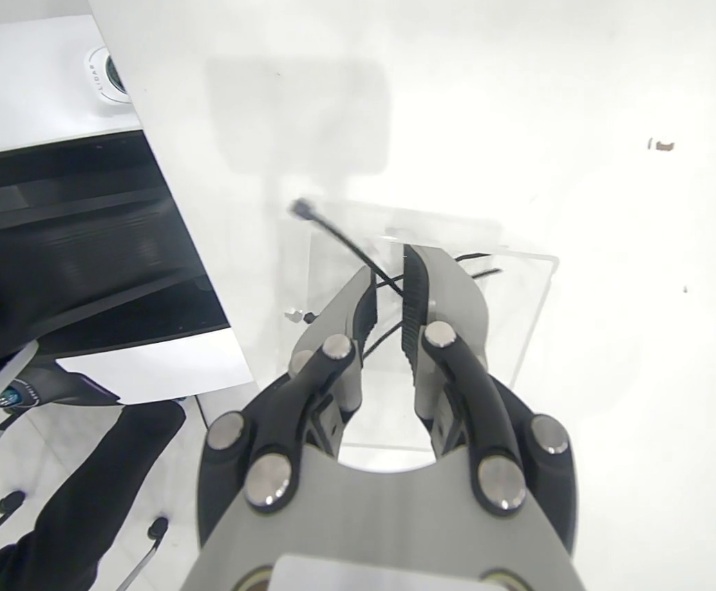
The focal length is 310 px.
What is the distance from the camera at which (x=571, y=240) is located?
0.135 metres

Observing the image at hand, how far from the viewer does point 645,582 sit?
0.260 m

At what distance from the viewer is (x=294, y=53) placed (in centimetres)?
10.9

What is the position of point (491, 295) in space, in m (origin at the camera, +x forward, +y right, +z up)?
(0.150, 0.068, 0.001)

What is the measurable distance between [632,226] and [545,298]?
5.1cm

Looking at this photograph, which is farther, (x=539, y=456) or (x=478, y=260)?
(x=478, y=260)

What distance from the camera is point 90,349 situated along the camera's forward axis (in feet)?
1.828

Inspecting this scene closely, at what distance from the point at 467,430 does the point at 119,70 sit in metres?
0.166

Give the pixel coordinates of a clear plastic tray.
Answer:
(514, 334)

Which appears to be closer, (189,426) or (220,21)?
(220,21)

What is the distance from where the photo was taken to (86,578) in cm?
66.6

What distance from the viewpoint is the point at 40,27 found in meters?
0.383

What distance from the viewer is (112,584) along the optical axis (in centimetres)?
152.9

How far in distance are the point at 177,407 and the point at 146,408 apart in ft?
0.212

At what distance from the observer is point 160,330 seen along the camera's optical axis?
0.553 meters

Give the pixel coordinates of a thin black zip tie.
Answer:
(359, 252)

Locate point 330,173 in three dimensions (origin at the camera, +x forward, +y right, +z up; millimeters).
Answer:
(128, -11, 53)

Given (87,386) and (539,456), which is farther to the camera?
(87,386)

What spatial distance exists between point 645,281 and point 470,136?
11.8 centimetres
